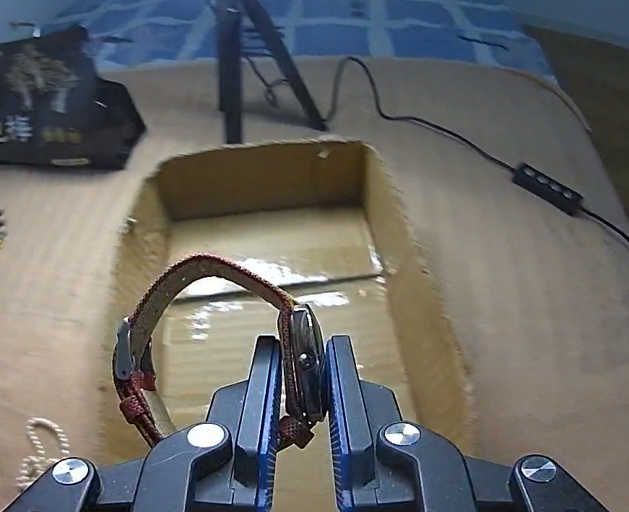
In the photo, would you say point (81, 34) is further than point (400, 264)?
Yes

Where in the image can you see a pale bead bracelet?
[42,448]

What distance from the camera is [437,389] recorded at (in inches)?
8.70

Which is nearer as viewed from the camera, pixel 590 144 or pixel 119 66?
pixel 590 144

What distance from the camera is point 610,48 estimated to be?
1.31 meters

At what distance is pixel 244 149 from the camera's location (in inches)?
12.07

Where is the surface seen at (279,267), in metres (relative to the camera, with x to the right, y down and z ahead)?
(-0.025, 0.008, 0.311)

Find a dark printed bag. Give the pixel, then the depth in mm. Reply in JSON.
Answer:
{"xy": [45, 108], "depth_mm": 356}

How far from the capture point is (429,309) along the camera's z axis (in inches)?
9.29

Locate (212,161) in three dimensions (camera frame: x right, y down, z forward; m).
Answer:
(-0.073, -0.067, 0.309)

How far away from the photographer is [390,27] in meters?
0.61

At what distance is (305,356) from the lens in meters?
0.11

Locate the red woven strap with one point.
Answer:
[197,275]

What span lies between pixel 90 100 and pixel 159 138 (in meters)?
0.10

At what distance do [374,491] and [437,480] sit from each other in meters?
0.01

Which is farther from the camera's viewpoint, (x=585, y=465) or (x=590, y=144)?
(x=590, y=144)

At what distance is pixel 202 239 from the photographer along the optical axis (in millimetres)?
328

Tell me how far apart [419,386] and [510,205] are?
19.2cm

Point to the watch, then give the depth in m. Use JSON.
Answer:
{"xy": [305, 369], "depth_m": 0.105}

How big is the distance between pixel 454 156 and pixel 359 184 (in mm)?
119

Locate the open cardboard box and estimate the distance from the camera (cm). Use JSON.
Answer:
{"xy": [414, 275], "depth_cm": 25.4}

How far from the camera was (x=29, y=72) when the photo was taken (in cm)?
33.0
